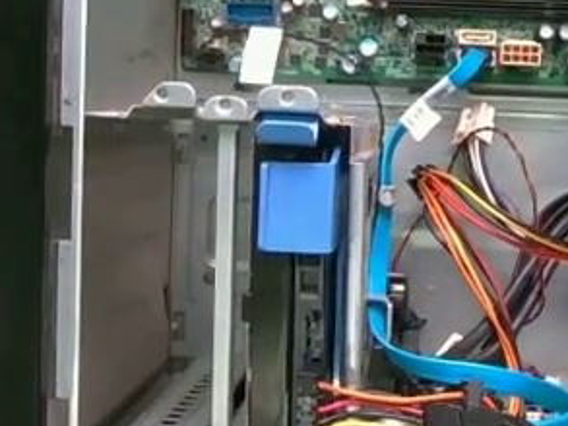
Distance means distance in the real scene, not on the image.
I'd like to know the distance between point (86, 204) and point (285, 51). 125 mm
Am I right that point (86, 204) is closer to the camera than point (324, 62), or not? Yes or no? Yes
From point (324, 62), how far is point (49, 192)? 168 mm
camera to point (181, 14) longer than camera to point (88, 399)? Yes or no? Yes
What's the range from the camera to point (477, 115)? 346 mm
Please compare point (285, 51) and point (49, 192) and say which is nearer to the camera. Point (49, 192)
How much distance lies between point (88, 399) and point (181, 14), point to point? 179 mm
